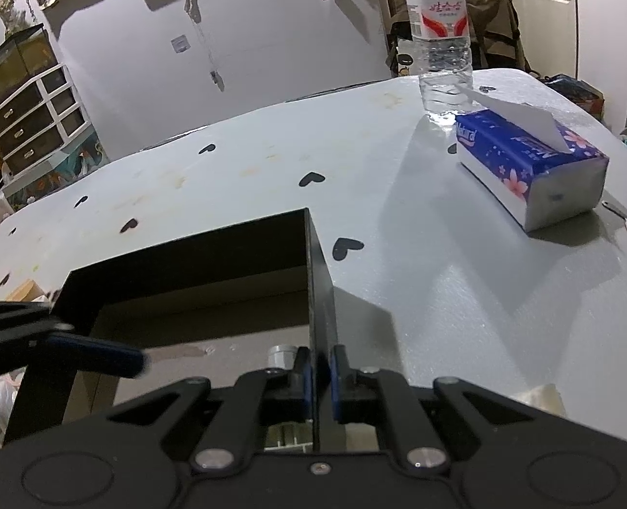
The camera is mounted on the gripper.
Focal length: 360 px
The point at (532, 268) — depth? 218 mm.
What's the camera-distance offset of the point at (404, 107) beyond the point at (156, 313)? 177 mm.
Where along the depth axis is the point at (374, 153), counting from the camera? 375 mm.
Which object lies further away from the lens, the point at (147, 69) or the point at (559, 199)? The point at (147, 69).
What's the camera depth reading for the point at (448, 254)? 248 mm.
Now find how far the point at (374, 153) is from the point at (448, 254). 170 mm.
